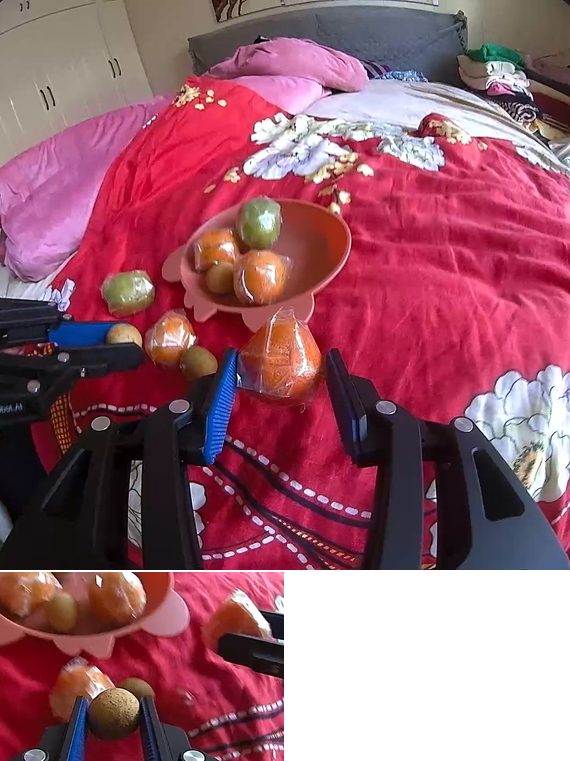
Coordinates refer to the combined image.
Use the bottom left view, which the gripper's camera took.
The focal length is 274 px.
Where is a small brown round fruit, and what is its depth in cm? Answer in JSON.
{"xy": [114, 714], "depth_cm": 10.8}
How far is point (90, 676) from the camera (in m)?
0.154
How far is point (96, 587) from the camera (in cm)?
18.5
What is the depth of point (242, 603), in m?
0.153
